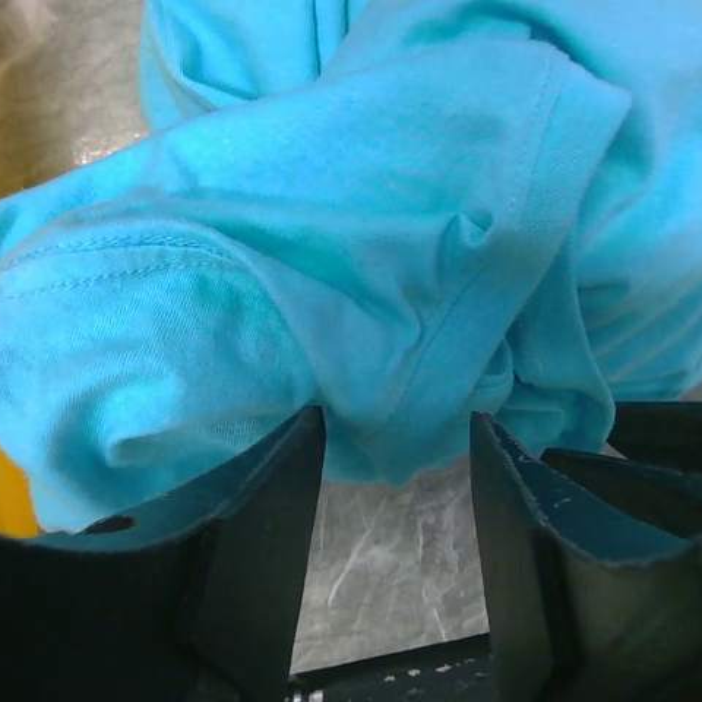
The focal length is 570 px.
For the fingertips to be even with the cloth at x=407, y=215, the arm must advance 0.032 metres.
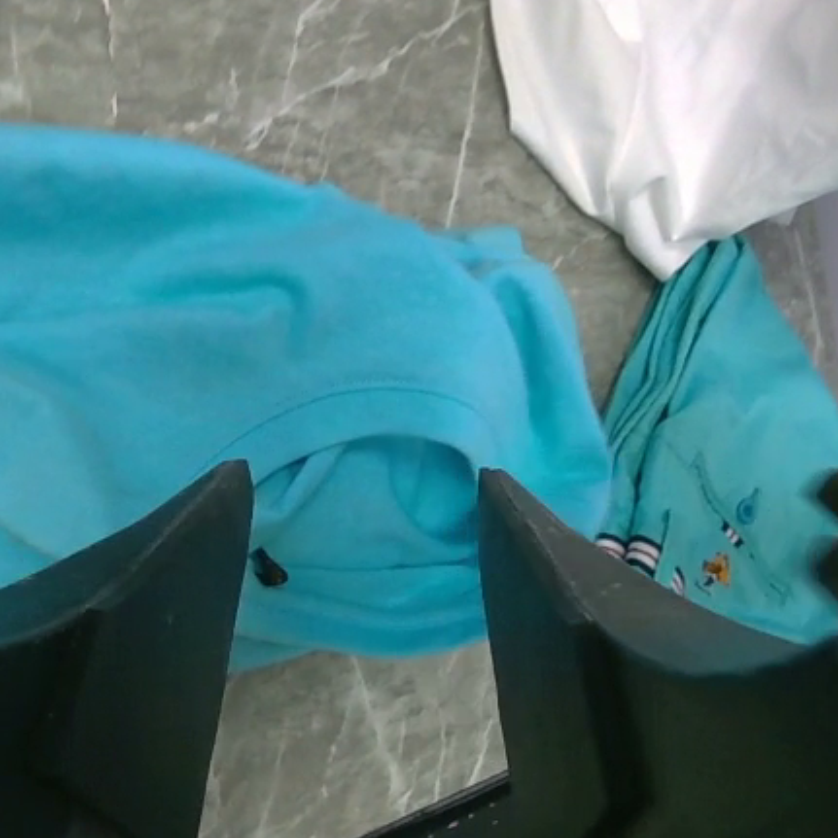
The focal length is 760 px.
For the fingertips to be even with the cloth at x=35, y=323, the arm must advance 0.080 metres.
